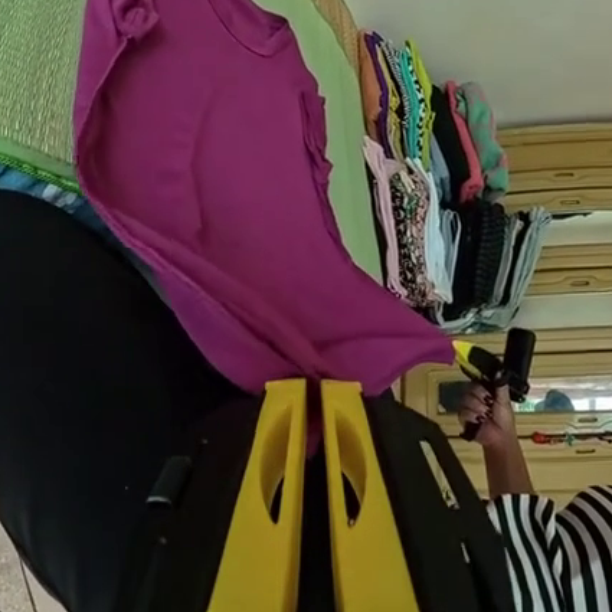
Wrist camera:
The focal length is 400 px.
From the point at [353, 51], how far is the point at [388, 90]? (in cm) About 17.0 cm
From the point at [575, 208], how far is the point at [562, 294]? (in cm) About 36.4 cm
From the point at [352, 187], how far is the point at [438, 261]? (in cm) About 28.2 cm
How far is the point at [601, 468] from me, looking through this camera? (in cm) About 125.9 cm
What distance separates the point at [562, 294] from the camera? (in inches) About 57.7 in
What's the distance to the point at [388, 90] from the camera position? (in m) About 1.033 m
